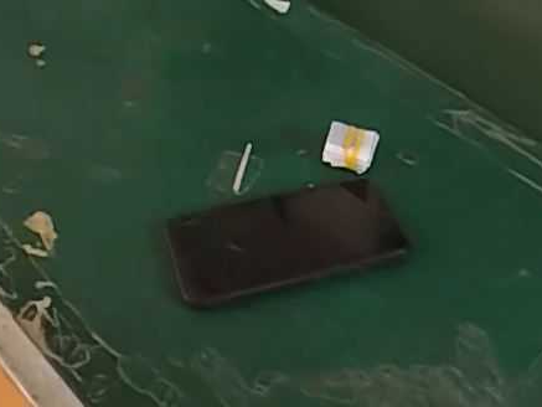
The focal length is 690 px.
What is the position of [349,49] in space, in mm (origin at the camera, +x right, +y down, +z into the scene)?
(76, -150, 664)

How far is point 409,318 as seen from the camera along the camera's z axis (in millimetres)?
445

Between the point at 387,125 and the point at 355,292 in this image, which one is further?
the point at 387,125

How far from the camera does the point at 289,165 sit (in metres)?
0.543

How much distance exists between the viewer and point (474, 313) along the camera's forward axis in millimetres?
452

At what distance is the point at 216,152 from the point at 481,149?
0.215 metres

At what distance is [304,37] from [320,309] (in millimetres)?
313

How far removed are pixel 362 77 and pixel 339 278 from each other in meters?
0.244

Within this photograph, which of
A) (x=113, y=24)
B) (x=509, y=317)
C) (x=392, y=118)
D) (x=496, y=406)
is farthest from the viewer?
(x=113, y=24)

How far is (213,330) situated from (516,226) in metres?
0.238

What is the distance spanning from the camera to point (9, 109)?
1.840 ft

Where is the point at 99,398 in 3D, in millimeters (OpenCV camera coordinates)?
(-100, 114, 408)

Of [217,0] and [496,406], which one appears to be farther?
[217,0]

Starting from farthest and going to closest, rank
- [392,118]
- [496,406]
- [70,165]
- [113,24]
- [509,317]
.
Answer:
[113,24], [392,118], [70,165], [509,317], [496,406]

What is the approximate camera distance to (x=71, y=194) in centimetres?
51.3

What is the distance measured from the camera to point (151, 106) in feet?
1.903

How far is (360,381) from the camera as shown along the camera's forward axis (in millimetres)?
417

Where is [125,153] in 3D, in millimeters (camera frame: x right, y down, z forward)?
(-112, -39, 539)

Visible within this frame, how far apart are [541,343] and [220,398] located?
0.210 m

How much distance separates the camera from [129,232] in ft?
1.596

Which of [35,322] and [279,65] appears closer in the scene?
[35,322]

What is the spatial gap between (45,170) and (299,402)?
26.0 centimetres

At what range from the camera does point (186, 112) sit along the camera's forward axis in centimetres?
57.0
